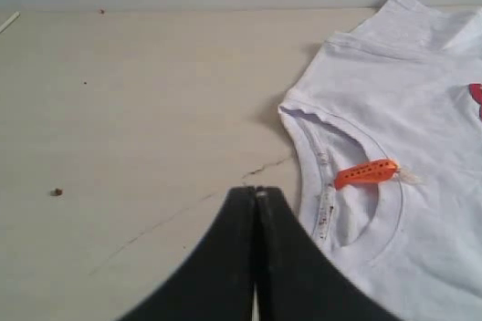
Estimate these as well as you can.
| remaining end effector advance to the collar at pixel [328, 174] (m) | 0.229 |
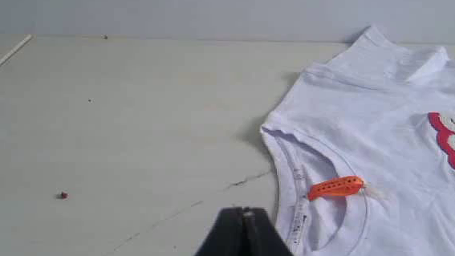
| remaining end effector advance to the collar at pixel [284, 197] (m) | 0.220 |
